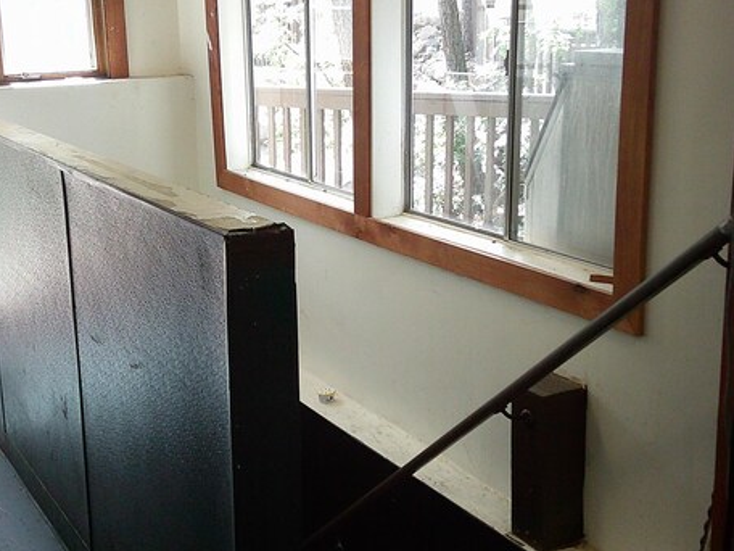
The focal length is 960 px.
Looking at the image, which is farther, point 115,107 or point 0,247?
point 115,107

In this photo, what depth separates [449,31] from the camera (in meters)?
3.22

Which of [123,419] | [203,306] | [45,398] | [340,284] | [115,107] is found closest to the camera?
[203,306]

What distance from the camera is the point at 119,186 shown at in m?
1.61

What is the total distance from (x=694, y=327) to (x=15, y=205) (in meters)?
1.63

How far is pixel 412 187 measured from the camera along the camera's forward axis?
357 cm

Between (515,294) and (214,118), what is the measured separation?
237 centimetres

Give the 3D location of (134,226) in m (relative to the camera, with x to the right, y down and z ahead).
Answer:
(-0.38, -0.08, 1.56)

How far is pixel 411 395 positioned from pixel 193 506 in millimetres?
2004

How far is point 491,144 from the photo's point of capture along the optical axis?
313 cm

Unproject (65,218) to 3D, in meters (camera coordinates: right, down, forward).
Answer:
(-0.60, -0.11, 1.91)

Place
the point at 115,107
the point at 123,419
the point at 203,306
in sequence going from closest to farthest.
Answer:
the point at 203,306, the point at 123,419, the point at 115,107

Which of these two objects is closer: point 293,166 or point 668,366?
point 668,366

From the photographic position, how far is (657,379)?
2.40m

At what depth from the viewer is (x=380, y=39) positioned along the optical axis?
134 inches

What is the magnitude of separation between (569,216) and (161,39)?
2836 millimetres

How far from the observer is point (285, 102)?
4.36m

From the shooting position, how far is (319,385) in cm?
403

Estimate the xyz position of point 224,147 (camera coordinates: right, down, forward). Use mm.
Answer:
(-691, -621, 4686)

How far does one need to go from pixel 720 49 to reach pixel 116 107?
327 cm

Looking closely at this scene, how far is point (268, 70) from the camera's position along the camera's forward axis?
14.6 ft

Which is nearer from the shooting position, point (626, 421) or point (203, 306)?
point (203, 306)

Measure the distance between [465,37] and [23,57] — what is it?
8.01ft
